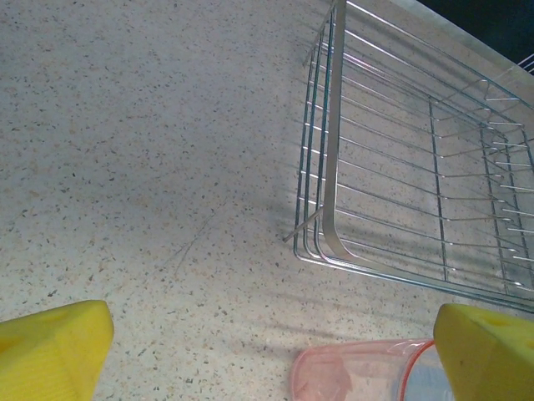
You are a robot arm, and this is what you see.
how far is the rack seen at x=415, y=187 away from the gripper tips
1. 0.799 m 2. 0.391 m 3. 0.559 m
2

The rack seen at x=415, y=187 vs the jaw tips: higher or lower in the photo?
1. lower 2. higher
2

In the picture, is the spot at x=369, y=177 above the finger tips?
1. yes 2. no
1

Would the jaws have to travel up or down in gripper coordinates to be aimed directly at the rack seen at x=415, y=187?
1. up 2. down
2

